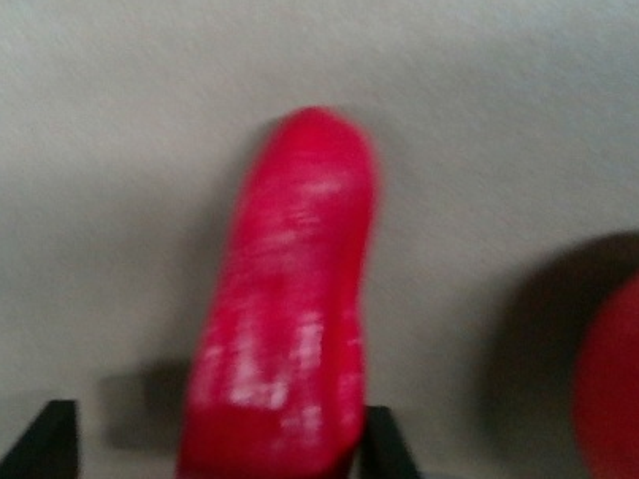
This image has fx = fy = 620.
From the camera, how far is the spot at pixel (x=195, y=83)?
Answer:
5.4 inches
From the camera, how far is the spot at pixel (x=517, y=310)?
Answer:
6.3 inches
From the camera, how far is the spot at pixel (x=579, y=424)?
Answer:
5.4 inches
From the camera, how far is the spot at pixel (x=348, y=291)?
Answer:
5.1 inches
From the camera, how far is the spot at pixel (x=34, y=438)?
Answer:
5.1 inches
